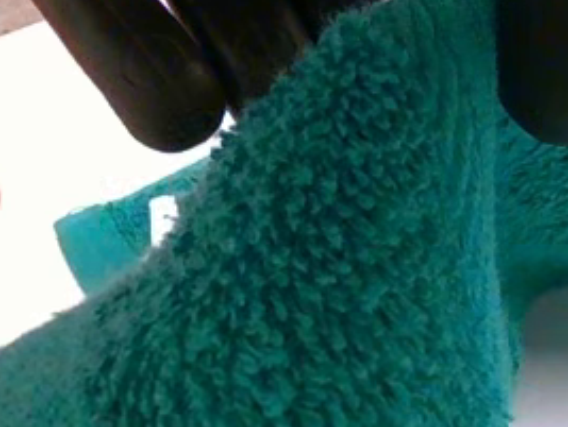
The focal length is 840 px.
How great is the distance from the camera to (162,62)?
0.118 meters

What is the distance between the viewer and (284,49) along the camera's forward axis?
0.397ft

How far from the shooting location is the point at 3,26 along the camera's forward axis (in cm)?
61.1

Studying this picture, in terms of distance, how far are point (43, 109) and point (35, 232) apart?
0.127 m

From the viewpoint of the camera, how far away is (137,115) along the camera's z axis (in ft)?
0.396

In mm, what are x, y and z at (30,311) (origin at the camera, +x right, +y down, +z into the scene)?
(-86, 33, 300)

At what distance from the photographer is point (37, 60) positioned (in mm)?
525

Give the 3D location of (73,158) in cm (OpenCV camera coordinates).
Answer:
(-9.4, -2.6, 38.7)

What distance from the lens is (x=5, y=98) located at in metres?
0.472

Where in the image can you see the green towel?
(332,336)

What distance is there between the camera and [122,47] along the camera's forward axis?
11.8cm

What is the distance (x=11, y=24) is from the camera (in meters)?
0.611
